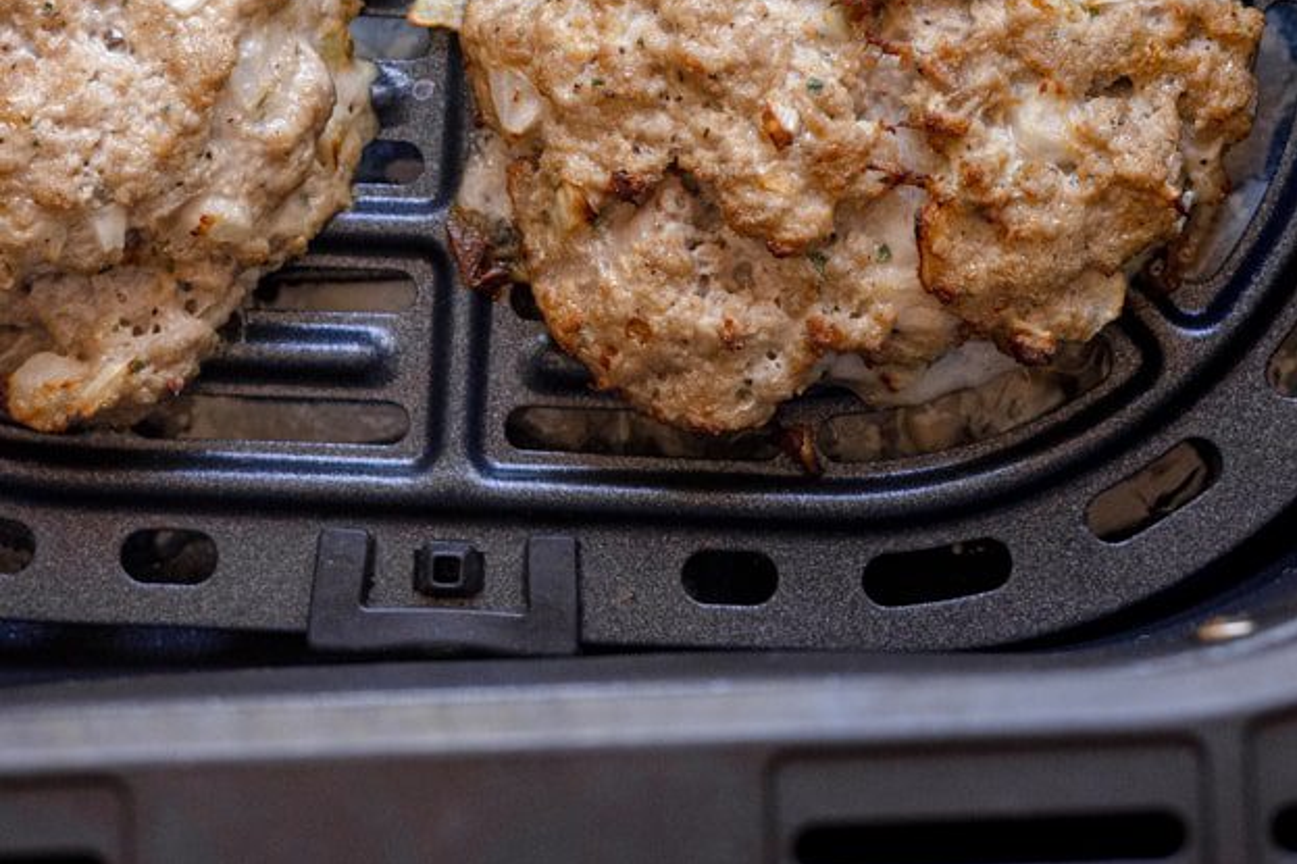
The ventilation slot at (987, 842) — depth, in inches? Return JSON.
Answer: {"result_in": 14.0}
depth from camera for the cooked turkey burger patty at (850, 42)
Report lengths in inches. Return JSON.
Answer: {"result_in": 15.1}
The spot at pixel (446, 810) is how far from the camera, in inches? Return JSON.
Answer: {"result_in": 13.2}
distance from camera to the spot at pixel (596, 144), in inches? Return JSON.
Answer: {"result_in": 15.1}
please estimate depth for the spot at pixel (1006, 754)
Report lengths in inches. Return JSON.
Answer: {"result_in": 13.3}
